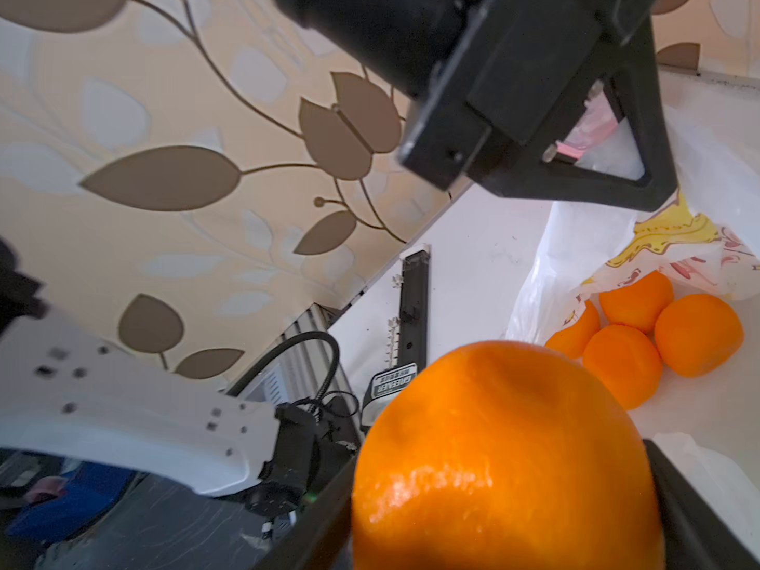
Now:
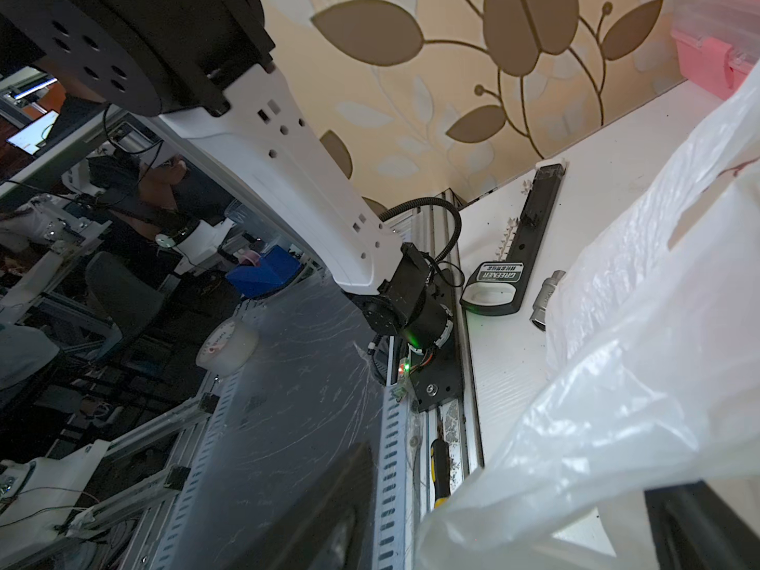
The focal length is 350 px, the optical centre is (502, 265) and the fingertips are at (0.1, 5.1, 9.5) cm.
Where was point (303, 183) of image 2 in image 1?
[122, 417]
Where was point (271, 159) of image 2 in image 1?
[71, 415]
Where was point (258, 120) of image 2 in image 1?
[40, 380]
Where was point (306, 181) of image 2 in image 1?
[125, 413]
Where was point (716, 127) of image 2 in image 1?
[527, 299]
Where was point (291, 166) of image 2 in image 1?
[99, 408]
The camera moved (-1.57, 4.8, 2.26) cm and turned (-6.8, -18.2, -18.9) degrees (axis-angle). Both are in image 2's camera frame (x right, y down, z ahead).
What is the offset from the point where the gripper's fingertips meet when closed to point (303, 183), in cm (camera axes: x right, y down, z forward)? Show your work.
In image 1: (122, 417)
Lens distortion: small, but non-square pixels can throw off triangulation
Depth ≈ 27.6 cm
Right of the camera ≈ -15.8 cm
Down from the camera ≈ -6.1 cm
Offset = (right, down, depth) - fingertips = (-15.8, -6.1, 27.6) - (0.1, 5.1, 9.5) = (-15.9, -11.2, 18.1) cm
Is that point where the fingertips would close? no
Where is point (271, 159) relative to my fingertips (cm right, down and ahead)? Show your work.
In image 1: (71, 415)
Lens distortion: small, but non-square pixels can throw off triangulation
Depth ≈ 25.3 cm
Right of the camera ≈ -16.8 cm
Down from the camera ≈ -7.2 cm
Offset = (right, down, depth) - fingertips = (-16.8, -7.2, 25.3) - (0.1, 5.1, 9.5) = (-16.9, -12.3, 15.8) cm
Is that point where the fingertips would close? no
